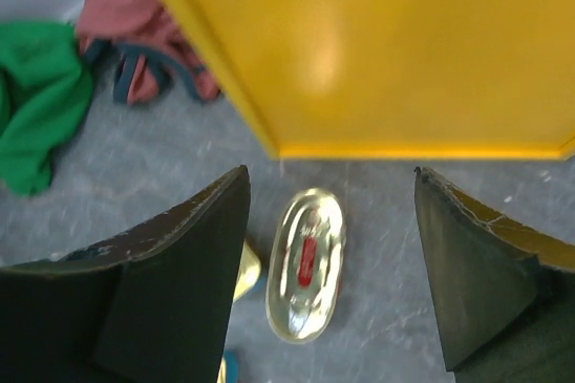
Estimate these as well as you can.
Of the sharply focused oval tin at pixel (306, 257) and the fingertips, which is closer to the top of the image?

The fingertips

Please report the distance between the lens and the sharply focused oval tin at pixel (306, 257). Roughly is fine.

42 centimetres

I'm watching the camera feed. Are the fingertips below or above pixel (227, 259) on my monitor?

Above

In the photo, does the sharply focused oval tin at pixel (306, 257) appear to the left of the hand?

Yes

